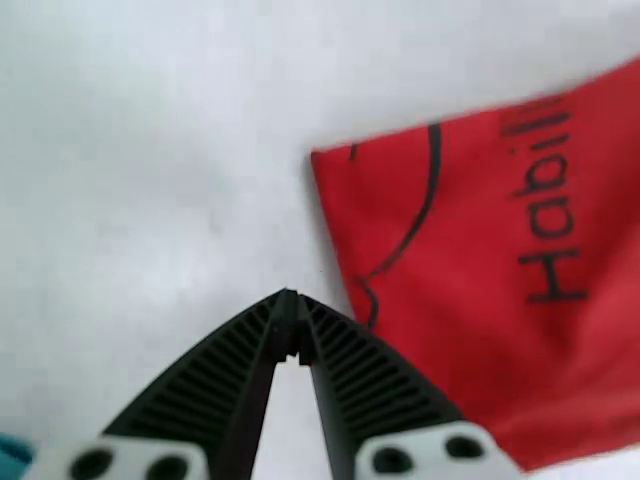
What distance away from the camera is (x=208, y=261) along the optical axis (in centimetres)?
17.0

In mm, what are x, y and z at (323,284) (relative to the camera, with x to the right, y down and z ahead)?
(1, 17, 174)

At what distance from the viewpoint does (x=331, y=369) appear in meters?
0.100

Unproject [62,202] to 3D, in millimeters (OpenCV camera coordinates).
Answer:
(-92, -13, 161)

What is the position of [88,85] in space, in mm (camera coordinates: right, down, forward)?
(-75, -50, 148)

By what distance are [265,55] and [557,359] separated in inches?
5.55

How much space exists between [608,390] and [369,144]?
120 mm

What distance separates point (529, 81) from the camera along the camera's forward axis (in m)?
0.148

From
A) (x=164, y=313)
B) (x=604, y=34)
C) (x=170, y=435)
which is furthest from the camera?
(x=164, y=313)

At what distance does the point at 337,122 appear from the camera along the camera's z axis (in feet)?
0.499

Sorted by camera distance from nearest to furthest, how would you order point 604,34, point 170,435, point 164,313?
point 170,435, point 604,34, point 164,313

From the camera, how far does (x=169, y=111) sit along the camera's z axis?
15.0cm

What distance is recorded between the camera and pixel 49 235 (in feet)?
0.543

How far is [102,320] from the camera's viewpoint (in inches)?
7.04

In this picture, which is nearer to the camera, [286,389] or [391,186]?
[391,186]

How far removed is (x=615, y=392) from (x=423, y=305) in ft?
0.240

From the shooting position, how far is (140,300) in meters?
0.176

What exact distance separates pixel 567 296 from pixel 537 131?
0.055 m

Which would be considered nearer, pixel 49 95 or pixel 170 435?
pixel 170 435

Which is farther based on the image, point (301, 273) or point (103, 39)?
point (301, 273)

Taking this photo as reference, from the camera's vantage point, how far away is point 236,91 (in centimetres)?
14.9

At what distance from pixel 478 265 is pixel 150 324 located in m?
0.126
